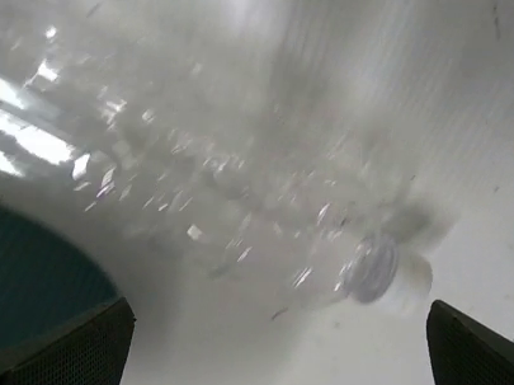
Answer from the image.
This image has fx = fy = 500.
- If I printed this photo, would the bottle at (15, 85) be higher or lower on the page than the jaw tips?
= higher
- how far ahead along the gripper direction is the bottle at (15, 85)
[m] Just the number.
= 0.094
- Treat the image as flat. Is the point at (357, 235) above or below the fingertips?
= above
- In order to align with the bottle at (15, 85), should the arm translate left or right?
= left
